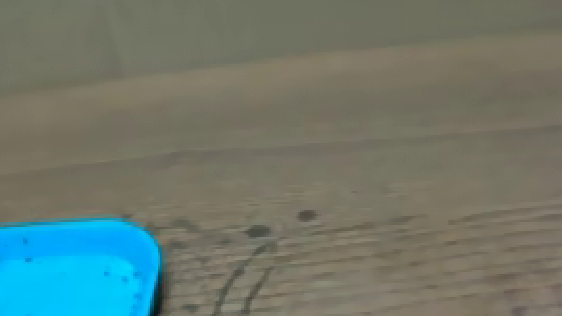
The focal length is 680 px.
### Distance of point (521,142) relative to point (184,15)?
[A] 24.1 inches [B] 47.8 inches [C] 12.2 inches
C

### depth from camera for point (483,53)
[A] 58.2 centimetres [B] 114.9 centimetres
A

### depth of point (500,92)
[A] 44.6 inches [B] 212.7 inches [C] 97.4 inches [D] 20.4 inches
D

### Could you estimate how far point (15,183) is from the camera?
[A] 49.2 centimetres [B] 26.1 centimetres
A

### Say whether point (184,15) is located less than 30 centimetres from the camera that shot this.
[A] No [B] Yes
A

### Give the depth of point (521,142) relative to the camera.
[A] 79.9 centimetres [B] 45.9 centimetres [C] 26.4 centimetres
B

